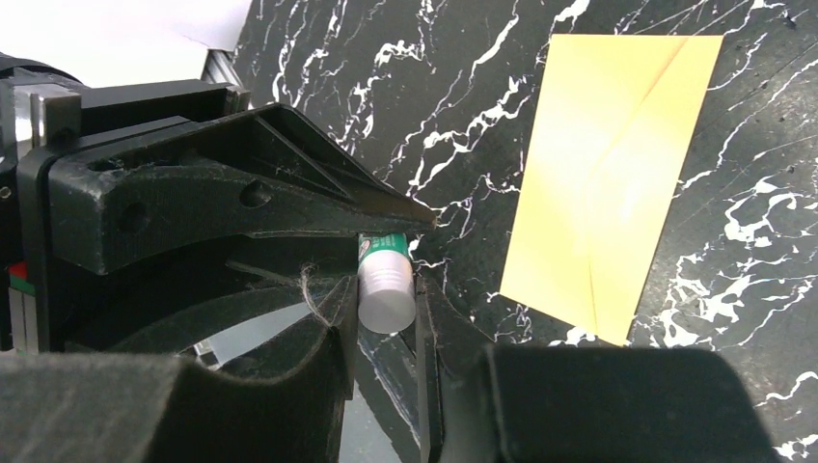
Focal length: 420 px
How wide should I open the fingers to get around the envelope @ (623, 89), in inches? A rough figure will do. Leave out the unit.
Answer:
4
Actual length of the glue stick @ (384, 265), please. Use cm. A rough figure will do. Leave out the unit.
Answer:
4
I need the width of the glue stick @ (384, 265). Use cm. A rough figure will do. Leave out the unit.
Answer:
2
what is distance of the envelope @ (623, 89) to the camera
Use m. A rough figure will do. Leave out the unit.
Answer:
0.29
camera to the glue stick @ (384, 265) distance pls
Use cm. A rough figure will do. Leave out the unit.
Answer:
14
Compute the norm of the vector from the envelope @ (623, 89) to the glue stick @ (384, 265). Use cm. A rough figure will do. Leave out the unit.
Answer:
25
